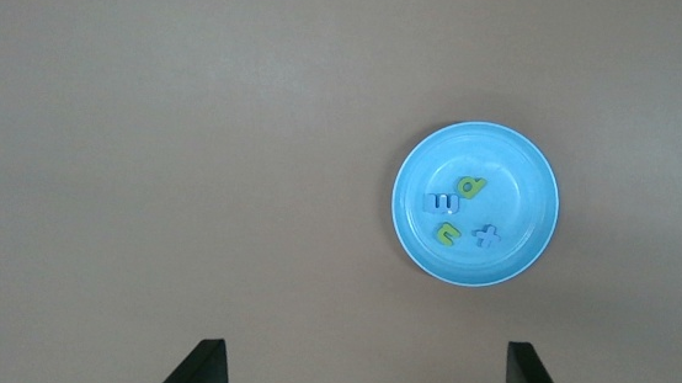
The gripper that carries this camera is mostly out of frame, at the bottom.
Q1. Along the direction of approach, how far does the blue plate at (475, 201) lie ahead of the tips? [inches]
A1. Roughly 17.1 inches ahead of the tips.

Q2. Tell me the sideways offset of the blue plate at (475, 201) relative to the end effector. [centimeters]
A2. From here, 10.8 centimeters to the right.

